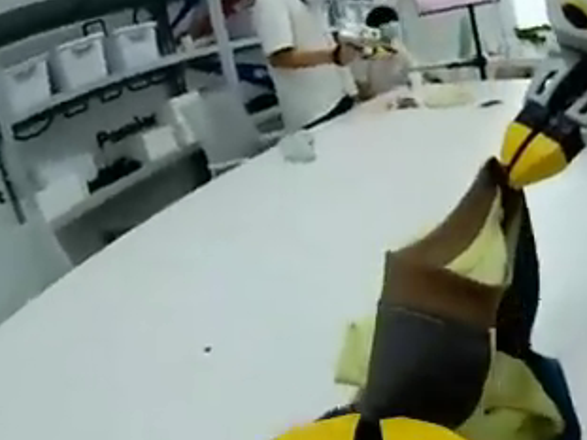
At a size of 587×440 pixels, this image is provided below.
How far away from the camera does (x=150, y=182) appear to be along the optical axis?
272.9 centimetres

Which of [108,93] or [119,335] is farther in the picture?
[108,93]

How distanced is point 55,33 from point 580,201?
2.950m

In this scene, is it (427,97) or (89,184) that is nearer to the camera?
(427,97)

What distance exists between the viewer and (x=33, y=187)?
6.168 ft

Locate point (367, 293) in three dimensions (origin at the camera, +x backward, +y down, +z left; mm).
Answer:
(-478, 90, -89)

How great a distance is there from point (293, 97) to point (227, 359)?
4.597 feet

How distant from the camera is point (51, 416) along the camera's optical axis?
0.414 metres

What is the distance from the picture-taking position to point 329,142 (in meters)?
1.243

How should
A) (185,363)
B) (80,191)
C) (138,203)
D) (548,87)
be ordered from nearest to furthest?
(548,87)
(185,363)
(80,191)
(138,203)

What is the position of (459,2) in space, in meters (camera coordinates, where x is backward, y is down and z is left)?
(-1.754, -1.166, -0.819)

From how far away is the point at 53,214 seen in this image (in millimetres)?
1779

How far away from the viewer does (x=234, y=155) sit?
88.58 inches

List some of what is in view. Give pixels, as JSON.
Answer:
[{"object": "garment", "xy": [446, 333]}]

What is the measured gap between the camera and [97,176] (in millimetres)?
2093

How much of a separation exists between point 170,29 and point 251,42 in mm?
741

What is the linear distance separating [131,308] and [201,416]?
12.03 inches

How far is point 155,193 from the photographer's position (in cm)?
276.8
